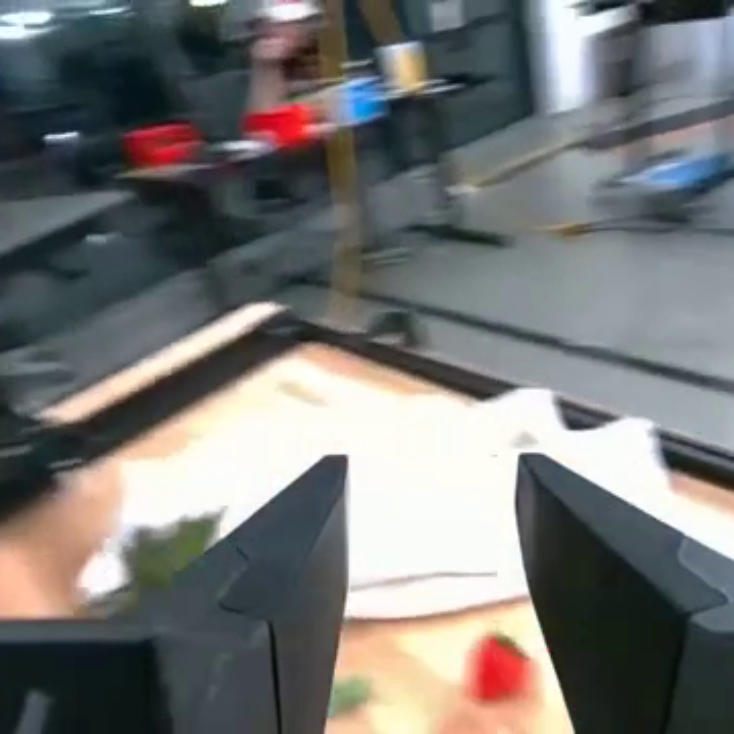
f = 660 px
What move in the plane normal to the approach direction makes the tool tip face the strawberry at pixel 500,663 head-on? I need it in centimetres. 5.4cm to the right; 22.1cm down
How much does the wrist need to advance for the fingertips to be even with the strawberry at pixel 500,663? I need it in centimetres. 18.4cm
